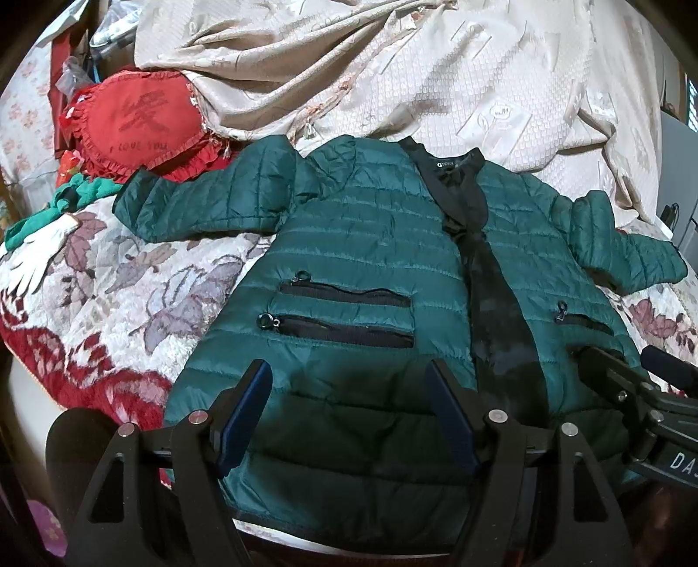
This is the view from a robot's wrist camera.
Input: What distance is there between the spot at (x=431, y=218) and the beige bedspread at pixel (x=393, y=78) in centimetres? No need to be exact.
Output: Roughly 29 centimeters.
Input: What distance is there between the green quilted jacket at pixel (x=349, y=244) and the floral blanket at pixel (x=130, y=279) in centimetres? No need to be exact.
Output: Roughly 30 centimeters.
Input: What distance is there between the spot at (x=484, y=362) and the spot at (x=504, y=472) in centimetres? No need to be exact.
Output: Roughly 13 centimeters.
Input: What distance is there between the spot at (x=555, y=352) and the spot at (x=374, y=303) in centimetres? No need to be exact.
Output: Roughly 17 centimeters.
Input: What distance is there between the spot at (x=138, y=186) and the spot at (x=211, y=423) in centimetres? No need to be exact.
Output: Roughly 48 centimeters.
